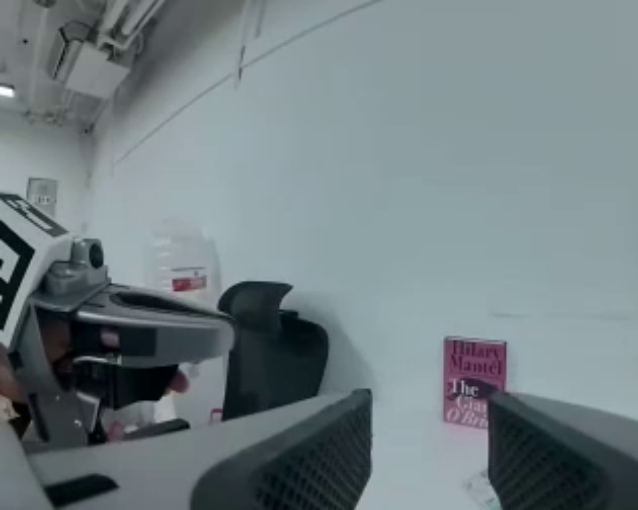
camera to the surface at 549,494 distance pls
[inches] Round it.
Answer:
About 2 inches.
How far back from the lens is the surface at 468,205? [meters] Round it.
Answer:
Approximately 0.71 meters.
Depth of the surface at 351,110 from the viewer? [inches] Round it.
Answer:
That's 39 inches.
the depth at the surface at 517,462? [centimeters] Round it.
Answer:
That's 7 centimeters.
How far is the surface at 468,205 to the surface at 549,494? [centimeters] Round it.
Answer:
Straight line: 75 centimeters.
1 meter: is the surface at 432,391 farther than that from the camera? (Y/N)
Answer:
N
